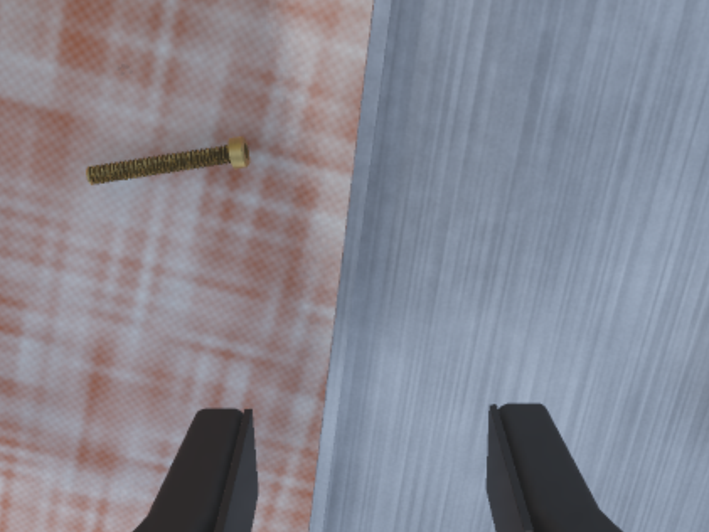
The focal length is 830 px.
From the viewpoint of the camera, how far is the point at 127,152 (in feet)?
0.55

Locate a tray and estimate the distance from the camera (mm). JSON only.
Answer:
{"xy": [612, 226], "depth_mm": 169}

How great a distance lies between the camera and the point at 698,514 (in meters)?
0.20

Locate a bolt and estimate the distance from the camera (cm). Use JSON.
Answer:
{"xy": [172, 162], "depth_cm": 16.4}

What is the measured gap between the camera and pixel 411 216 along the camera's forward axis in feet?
0.55

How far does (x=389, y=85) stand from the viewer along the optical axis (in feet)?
0.52

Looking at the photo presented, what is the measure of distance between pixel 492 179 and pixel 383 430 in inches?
2.50

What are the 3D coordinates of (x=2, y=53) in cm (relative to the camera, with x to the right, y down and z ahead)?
(-6.8, -4.1, 16.0)

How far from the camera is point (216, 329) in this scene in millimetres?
184

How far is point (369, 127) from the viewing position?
143 millimetres

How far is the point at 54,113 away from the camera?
0.17m

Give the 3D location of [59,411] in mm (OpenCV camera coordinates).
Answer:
(-68, 34, 193)

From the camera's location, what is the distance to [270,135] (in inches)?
6.53
